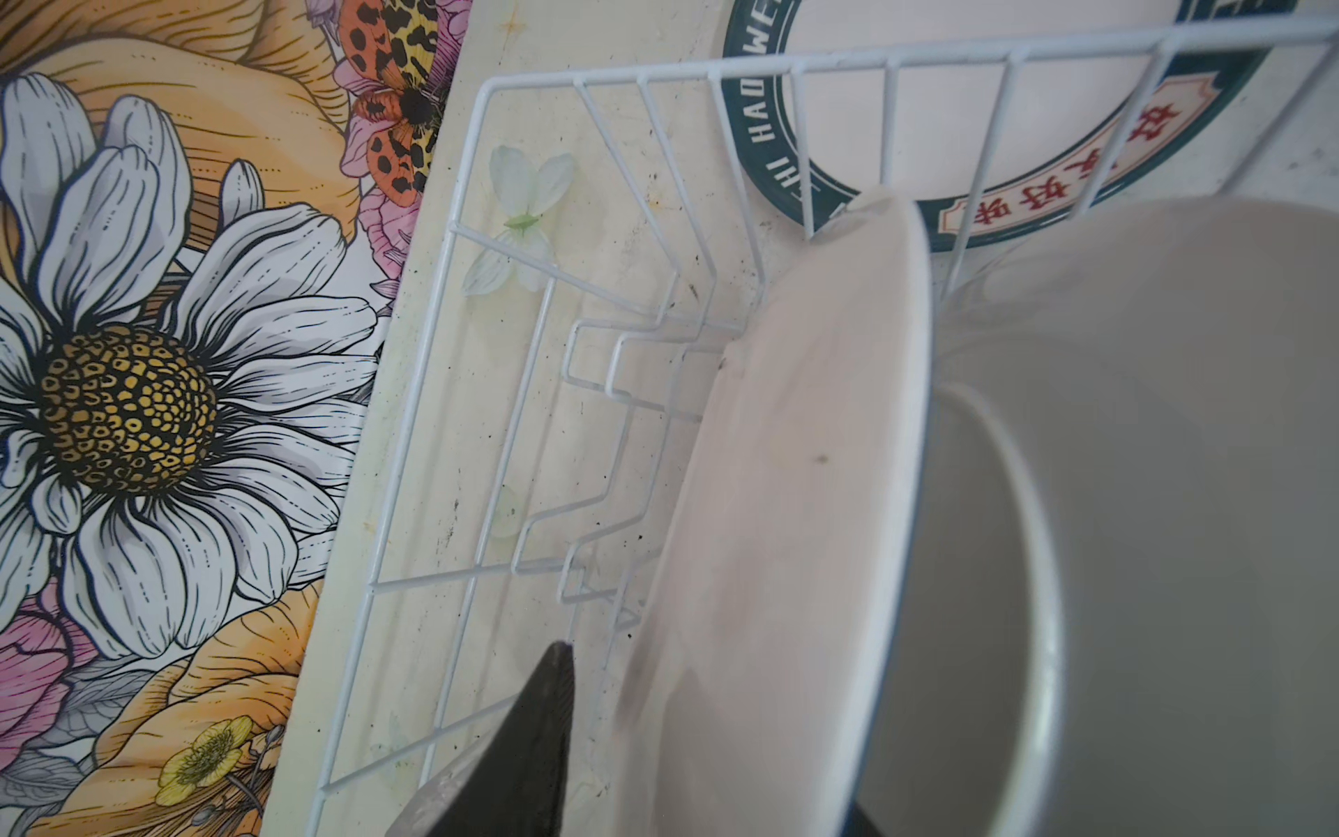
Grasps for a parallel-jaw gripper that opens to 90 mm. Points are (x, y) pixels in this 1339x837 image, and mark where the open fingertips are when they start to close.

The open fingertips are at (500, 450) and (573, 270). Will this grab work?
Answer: No

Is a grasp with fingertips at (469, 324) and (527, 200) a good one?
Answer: Yes

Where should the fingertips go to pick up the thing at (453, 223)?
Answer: [[462, 273], [547, 213]]

